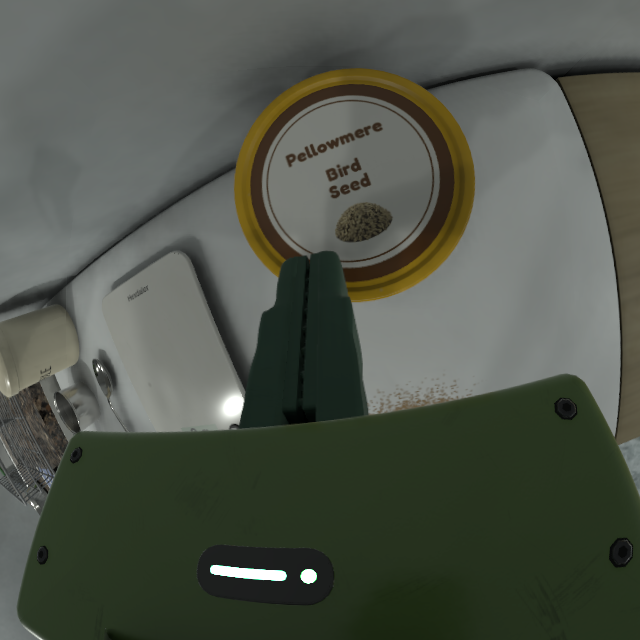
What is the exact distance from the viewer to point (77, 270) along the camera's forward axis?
0.37m

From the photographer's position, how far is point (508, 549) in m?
0.03

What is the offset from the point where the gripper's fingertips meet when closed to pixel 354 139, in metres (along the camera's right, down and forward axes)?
(0.018, -0.053, -0.012)

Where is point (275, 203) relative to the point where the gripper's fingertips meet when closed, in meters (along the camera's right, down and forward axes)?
(-0.020, -0.027, 0.005)

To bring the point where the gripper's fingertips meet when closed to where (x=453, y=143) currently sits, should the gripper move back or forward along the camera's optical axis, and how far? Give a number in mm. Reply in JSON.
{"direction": "back", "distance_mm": 24}

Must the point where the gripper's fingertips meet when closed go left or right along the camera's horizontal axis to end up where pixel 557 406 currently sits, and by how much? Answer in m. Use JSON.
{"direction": "right", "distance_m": 0.039}

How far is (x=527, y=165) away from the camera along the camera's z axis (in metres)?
0.20

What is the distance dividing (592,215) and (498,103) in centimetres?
11.7

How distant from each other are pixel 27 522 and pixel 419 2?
2.32 m

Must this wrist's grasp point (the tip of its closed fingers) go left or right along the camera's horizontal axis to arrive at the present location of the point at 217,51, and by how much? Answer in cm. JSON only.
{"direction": "left", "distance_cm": 4.7}

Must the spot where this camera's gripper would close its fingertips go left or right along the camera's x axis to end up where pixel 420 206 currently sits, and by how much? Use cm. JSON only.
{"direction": "right", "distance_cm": 4.6}

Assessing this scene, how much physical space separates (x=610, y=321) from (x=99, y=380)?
24.49 inches

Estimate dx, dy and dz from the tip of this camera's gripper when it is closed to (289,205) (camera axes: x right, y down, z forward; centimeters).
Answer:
(-1.3, -2.5, 0.3)

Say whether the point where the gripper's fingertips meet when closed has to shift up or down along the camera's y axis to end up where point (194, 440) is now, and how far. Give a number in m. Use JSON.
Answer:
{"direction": "down", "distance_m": 0.050}

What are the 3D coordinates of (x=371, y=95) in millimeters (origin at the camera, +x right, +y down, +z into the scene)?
(24, -104, 124)

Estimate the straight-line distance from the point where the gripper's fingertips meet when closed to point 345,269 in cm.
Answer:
1.5

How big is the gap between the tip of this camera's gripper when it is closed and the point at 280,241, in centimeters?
2.1

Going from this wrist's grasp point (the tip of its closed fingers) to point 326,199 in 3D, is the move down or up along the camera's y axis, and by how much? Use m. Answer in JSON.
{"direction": "up", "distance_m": 0.026}

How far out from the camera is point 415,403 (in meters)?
0.28

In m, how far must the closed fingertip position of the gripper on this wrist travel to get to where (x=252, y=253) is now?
0.15
